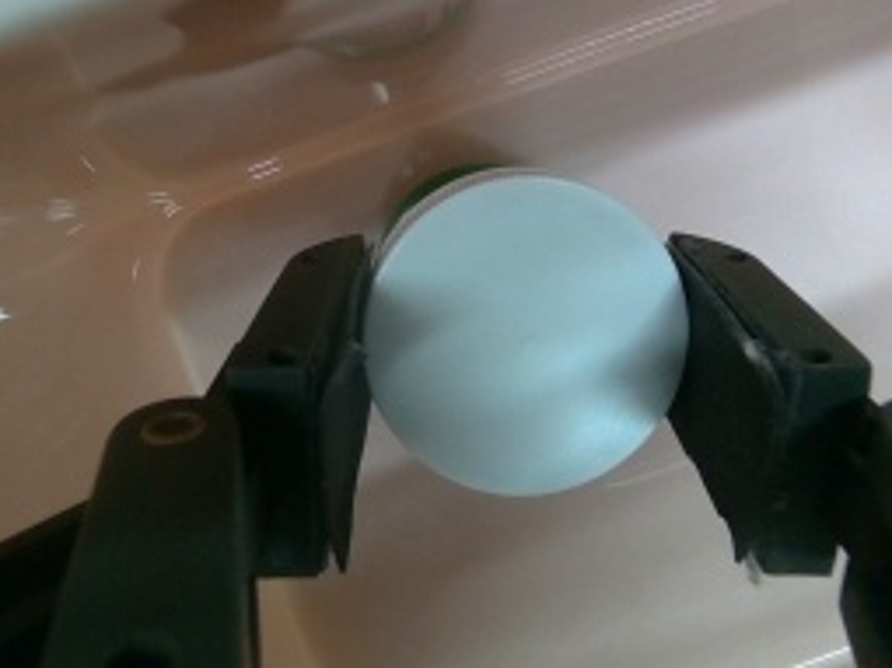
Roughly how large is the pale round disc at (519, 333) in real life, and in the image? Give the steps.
True span ≈ 3.8 cm
Endpoints: (369, 301), (680, 368)
Apparent span = √((680 - 369)² + (368 - 301)²) = 318 px
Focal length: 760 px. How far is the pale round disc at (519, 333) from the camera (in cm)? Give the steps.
Distance = focal length · true span / apparent span = 760 · 3.8 / 318 = 9.1 cm
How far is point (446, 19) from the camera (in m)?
0.145
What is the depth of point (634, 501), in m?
0.164
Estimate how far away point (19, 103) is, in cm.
12.5
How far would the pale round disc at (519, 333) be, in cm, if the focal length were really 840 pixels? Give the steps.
Distance = focal length · true span / apparent span = 840 · 3.8 / 318 = 10.0 cm
